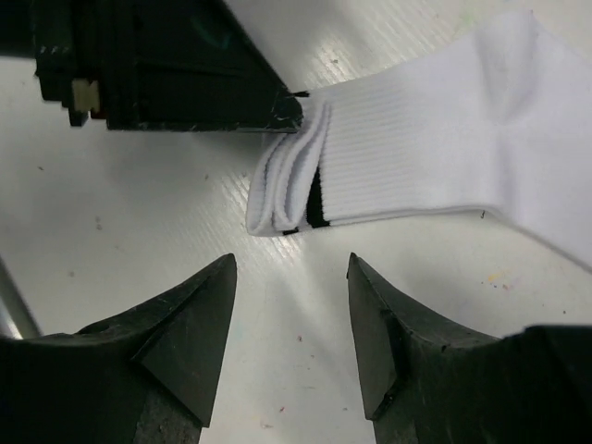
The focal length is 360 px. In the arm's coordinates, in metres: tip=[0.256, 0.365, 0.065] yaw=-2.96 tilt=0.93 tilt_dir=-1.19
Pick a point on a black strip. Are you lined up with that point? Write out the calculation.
Black strip: pixel (315, 217)
Spot straight below the gripper: (320, 256)
Gap right in the picture ≈ -0.002 m
Gap up in the picture ≈ 0.021 m
Picture right, in the arm's axes = (cos(yaw), sin(yaw)) = (cos(-2.96), sin(-2.96)) = (-0.984, -0.181)
Picture up, in the arm's axes = (-sin(yaw), cos(yaw)) = (0.181, -0.984)
Move = gap right × picture right + gap up × picture up = -0.002 × (-0.984, -0.181) + 0.021 × (0.181, -0.984) = (0.006, -0.020) m
Target = tip + move = (0.256, 0.365) + (0.006, -0.020) = (0.262, 0.345) m
Length of the move = √(0.006² + (-0.020)²) = 0.021 m
Lined up (within 0.02 m)? 0.021 ≥ 0.02, so no
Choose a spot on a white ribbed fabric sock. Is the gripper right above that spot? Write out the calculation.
White ribbed fabric sock: pixel (479, 124)
Spot straight below the gripper: (320, 256)
Gap right in the picture ≈ 0.081 m
Gap up in the picture ≈ 0.066 m
Picture right, in the arm's axes = (cos(yaw), sin(yaw)) = (cos(-2.96), sin(-2.96)) = (-0.984, -0.181)
Picture up, in the arm's axes = (-sin(yaw), cos(yaw)) = (0.181, -0.984)
Move = gap right × picture right + gap up × picture up = 0.081 × (-0.984, -0.181) + 0.066 × (0.181, -0.984) = (-0.068, -0.080) m
Target = tip + move = (0.256, 0.365) + (-0.068, -0.080) = (0.188, 0.285) m
Length of the move = √((-0.068)² + (-0.080)²) = 0.105 m
Lined up (within 0.02 m)? 0.105 ≥ 0.02, so no
